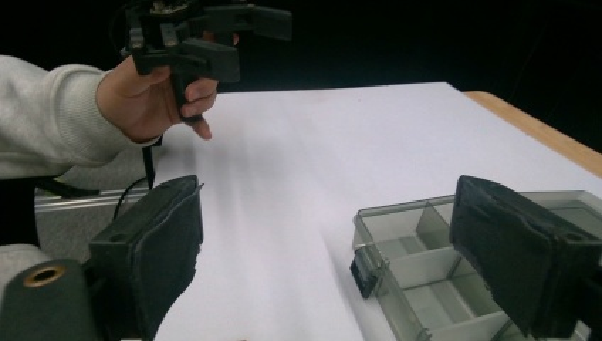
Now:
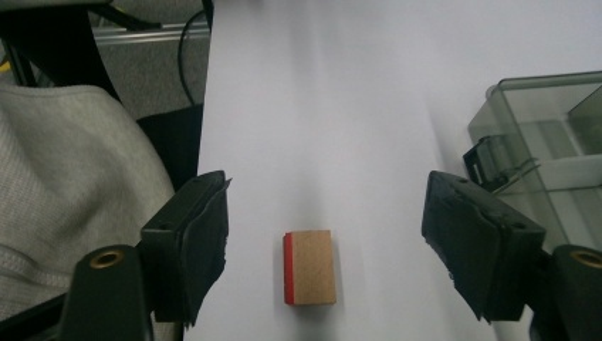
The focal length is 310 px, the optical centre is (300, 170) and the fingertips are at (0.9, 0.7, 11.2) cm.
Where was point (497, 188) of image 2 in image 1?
[373, 287]
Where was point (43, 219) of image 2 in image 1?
out of view
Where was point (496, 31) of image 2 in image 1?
[363, 181]
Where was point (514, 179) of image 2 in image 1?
[381, 278]
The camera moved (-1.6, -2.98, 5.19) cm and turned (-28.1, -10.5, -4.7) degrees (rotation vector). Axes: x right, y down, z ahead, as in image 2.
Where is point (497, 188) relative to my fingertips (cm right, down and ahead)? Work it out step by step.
Match in image 1: (373, 287)
Lens distortion: small
With the camera's turn undone = (373, 287) rotated by (28.1, 10.5, 4.7) degrees = (427, 139)
Disparity in x = 427 - 497 = -70 px
Pixels from centre = 427 - 300 = 127 px
Depth = (focal length * move right - pixels from centre * move ahead) / disparity = (310 * (-1.6) - 127 * 5.19) / (-70) = (-496 - 659.13) / (-70) = -1155.13 / (-70) = 16.5 cm
Right of the camera ≈ 10.6 cm
Down from the camera ≈ 1.0 cm
Offset = (right, down, depth) - fingertips = (10.6, 1.0, 16.5) - (0.9, 0.7, 11.2) = (9.7, 0.3, 5.3) cm
Between the fingers? no
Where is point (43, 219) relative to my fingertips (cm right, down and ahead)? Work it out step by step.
Match in image 1: out of view, so can't triangulate
Depth by eye ≈ 15.4 cm
Right of the camera = (x - centre x) * depth / focal length = (43 - 300) * 15.4 / 310 = -12.8 cm
Down from the camera = (y - centre y) * depth / focal length = (219 - 170) * 15.4 / 310 = 2.4 cm
Offset = (right, down, depth) - fingertips = (-12.8, 2.4, 15.4) - (0.9, 0.7, 11.2) = (-13.7, 1.7, 4.2) cm
Between the fingers? no
